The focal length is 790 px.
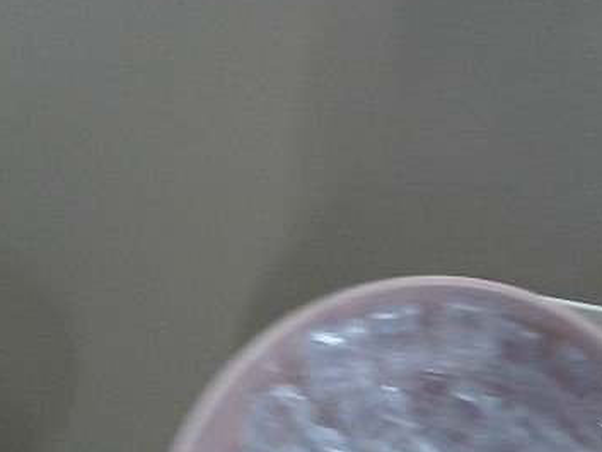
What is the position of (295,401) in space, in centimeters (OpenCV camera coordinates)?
(-0.2, 6.9, 31.2)

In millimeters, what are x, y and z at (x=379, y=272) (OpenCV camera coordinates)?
(39, 23, 387)

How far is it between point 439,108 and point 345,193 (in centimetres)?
6.4

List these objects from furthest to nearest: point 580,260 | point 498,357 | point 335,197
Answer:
point 335,197 > point 580,260 > point 498,357

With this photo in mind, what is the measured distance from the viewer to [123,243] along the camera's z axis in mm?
437

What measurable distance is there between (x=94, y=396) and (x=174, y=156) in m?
0.133

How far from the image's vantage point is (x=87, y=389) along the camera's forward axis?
429mm

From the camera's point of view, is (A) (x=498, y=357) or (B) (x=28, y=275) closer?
(A) (x=498, y=357)

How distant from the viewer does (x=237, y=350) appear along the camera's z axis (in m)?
0.405

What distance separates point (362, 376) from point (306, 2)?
0.217 m

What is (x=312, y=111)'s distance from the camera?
0.413 m

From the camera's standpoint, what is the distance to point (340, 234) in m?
0.397

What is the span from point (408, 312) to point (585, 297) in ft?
0.350

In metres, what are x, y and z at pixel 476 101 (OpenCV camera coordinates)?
(0.087, -0.062, 0.384)

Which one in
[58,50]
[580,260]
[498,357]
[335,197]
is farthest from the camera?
[58,50]

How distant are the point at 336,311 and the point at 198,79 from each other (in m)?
0.197

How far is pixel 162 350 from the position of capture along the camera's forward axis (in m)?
0.419

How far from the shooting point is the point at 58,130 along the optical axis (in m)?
0.463

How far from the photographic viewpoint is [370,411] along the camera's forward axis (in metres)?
0.312

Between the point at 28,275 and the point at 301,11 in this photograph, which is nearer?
the point at 301,11

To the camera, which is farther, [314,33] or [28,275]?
[28,275]

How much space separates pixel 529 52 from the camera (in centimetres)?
37.9

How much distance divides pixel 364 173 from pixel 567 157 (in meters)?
0.101
